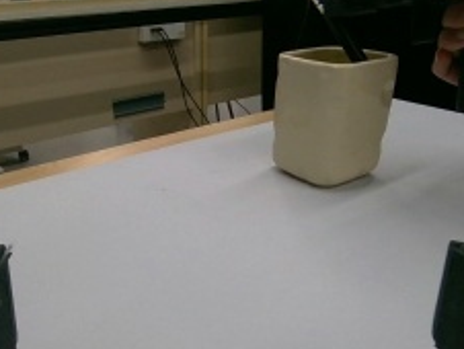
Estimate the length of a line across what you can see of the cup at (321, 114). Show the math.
Physical span ≈ 9.8 cm
Edge pixels: (273, 111), (386, 120)
Span in the image = √((386 − 273)² + (120 − 111)²) = 113 px
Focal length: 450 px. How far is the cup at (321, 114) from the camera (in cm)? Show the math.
Depth = focal length × physical span / span in the image = 450 × 9.8 / 113 = 39.0 cm
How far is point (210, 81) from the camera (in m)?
1.765
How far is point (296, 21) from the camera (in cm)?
137.1
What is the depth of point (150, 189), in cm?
41.9
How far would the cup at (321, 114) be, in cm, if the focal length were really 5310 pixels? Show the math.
Depth = focal length × physical span / span in the image = 5310 × 9.8 / 113 = 460.5 cm
